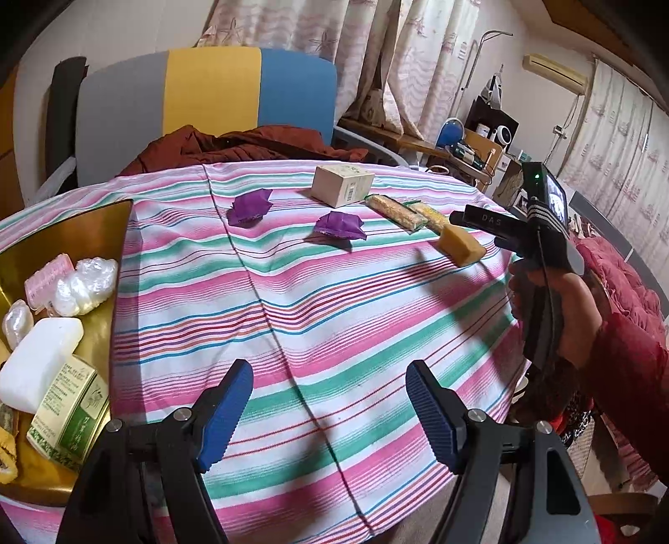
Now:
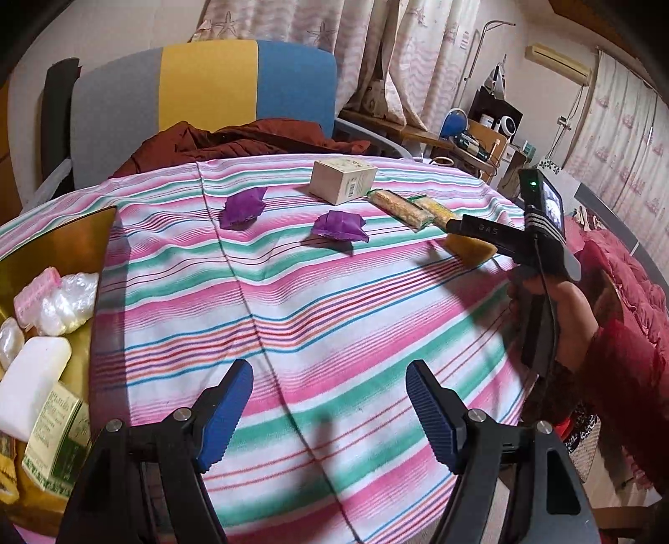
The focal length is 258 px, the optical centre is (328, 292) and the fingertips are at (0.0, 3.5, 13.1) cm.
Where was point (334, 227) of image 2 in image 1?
[335, 225]
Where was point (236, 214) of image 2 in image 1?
[244, 212]
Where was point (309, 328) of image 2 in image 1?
[312, 313]
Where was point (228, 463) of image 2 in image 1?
[238, 433]
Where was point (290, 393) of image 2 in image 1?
[296, 369]
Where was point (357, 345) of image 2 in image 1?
[357, 328]
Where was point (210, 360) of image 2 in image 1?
[221, 338]
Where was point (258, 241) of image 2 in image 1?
[264, 238]
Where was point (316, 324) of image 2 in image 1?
[319, 309]
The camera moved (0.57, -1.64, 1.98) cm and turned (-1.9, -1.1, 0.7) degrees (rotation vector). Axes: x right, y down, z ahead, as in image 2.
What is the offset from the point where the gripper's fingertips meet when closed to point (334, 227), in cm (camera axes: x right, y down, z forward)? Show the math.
In image 1: (335, 225)
Lens distortion: small
Without the rotation = (335, 225) rotated by (1.9, 1.1, -0.7) degrees = (339, 216)
Parallax in y = 216 - 227 = -11 px
Pixels from centre = 216 - 292 = -76 px
Depth = (focal length · move down - pixels from centre · move ahead) / parallax = (258 · (-1.64) - (-76) · 1.98) / (-11) = (-423.12 - (-150.48)) / (-11) = -272.64 / (-11) = 24.8 cm
Right of the camera ≈ 0.6 cm
Down from the camera ≈ -6.4 cm
From the fingertips = (right, down, depth) - fingertips = (0.6, -6.4, 24.8) - (0.0, 3.5, 13.1) = (0.6, -9.9, 11.7) cm
Between the fingers? no
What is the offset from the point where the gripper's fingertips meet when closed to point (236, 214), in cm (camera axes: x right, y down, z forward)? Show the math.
In image 1: (244, 212)
Lens distortion: small
Without the rotation = (244, 212) rotated by (1.9, 1.1, -0.7) degrees = (248, 204)
Parallax in x = 248 - 236 = 12 px
Pixels from centre = 248 - 328 = -80 px
Depth = (focal length · move right - pixels from centre · move ahead) / parallax = (258 · 0.57 - (-80) · 1.98) / 12 = (147.06 - (-158.4)) / 12 = 305.46 / 12 = 25.5 cm
Right of the camera ≈ -9.9 cm
Down from the camera ≈ -8.4 cm
From the fingertips = (right, down, depth) - fingertips = (-9.9, -8.4, 25.5) - (0.0, 3.5, 13.1) = (-9.9, -11.9, 12.4) cm
Between the fingers? no
